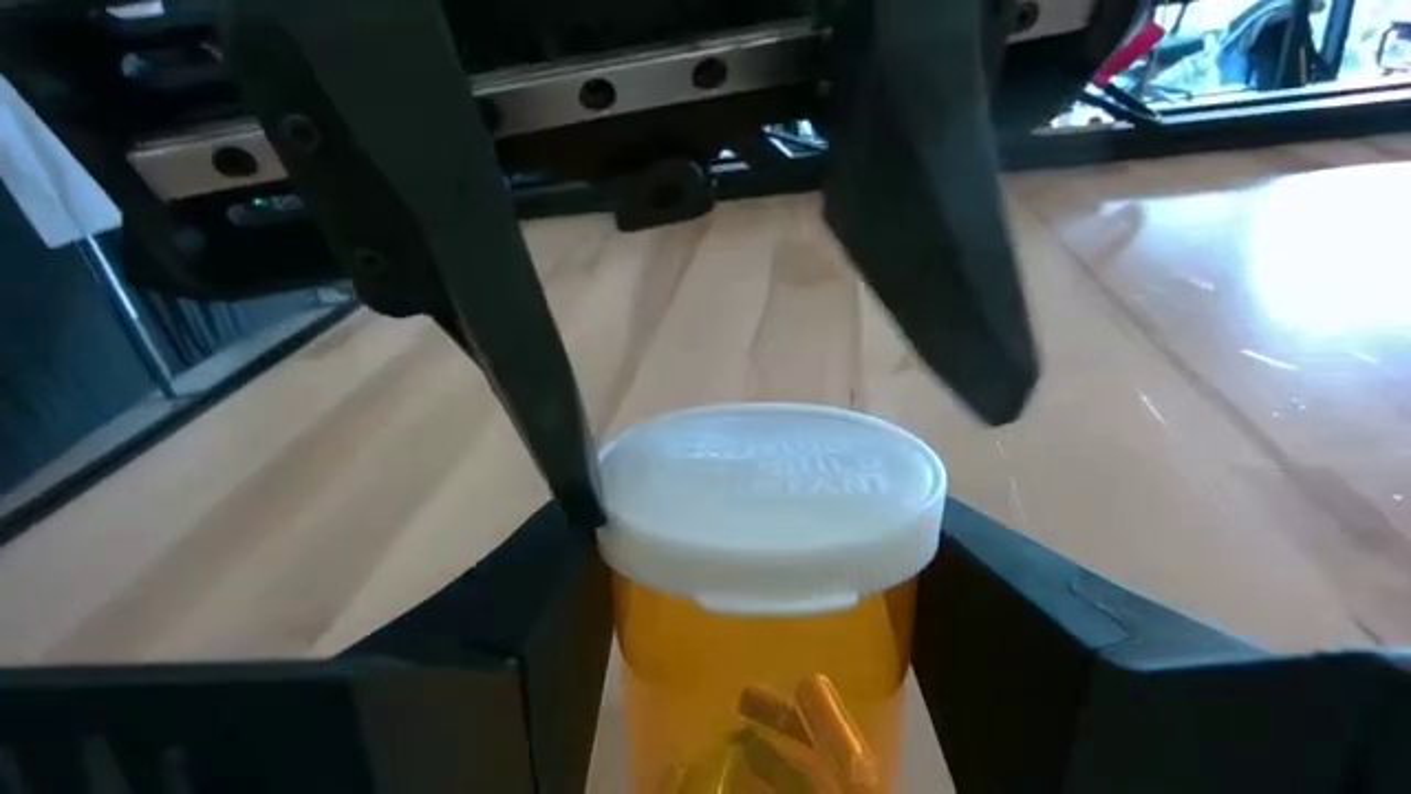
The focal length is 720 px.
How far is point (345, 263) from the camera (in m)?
0.117
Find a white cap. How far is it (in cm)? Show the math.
Position in the image: (770, 495)
Opposite edges: (607, 509), (942, 509)
Span in pixels = 942 - 607 = 335 px
Actual span ≈ 3.6 cm
Depth = focal length × actual span / span in pixels = 720 × 3.6 / 335 = 7.7 cm
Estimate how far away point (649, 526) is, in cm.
7.6
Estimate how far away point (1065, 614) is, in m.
0.065
